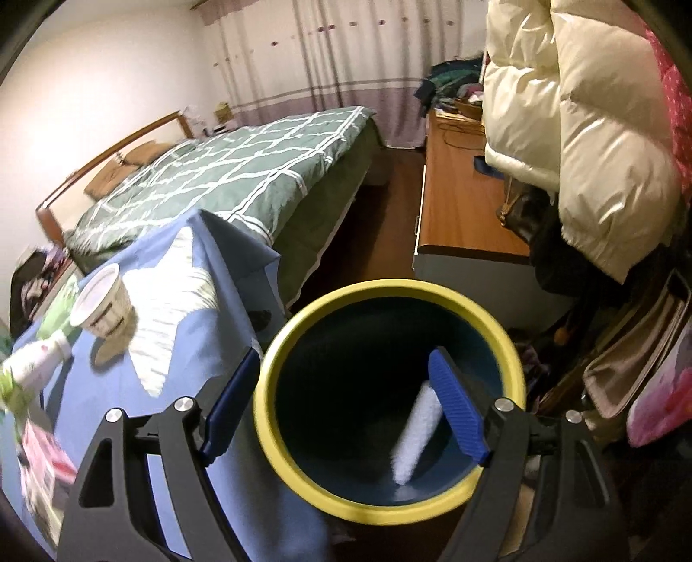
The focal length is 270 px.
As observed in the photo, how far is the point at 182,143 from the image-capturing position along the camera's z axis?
1.951m

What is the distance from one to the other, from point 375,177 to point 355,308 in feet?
6.853

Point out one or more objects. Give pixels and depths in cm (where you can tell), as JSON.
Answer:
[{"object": "bin", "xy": [280, 346], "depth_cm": 24.0}, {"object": "white wad", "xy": [415, 432]}, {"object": "tabletop", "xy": [217, 268], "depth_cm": 30.9}, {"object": "white cup", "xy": [104, 306]}]

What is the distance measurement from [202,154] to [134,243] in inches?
67.81

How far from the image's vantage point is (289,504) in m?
0.152

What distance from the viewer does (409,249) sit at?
4.702ft

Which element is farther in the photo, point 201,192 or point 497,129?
point 201,192

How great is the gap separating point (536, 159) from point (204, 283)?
36.3cm

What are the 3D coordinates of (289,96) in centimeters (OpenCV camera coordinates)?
(-58.4, -204.9, 235.1)

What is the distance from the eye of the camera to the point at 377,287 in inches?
10.82

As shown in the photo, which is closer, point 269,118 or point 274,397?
point 274,397

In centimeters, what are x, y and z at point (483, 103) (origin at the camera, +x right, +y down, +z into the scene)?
(16.8, -21.4, 23.1)

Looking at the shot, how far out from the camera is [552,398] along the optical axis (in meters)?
0.381

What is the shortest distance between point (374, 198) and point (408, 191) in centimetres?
26.6

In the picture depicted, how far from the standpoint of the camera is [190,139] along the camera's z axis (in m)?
2.035

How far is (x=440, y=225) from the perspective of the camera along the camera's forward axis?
0.538 metres

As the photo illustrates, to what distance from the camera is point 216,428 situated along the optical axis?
2.50 inches

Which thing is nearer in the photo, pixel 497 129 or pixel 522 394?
pixel 522 394
